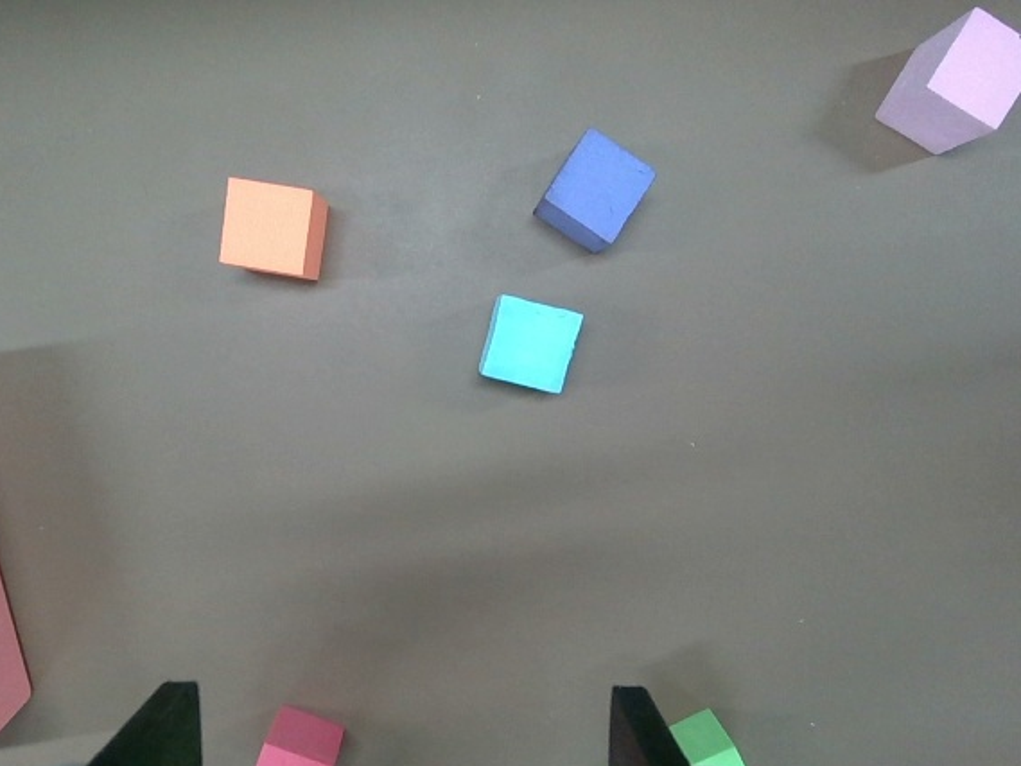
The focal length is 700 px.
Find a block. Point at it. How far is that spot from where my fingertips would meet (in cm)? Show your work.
Where the fingertips would meet: at (408, 701), depth ≈ 16.4 cm
Block: at (596, 192), depth ≈ 48.1 cm
Ahead = object depth - fingertip depth = 48.1 - 16.4 = 31.7 cm
Right of the fingertips ≈ 11.0 cm
Down from the fingertips ≈ -23.3 cm
Distance = √(ahead² + right² + down²) = √(31.7² + 11.0² + (-23.3)²) = 40.9 cm
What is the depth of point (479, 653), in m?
0.597
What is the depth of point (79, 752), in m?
0.607
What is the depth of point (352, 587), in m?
0.587
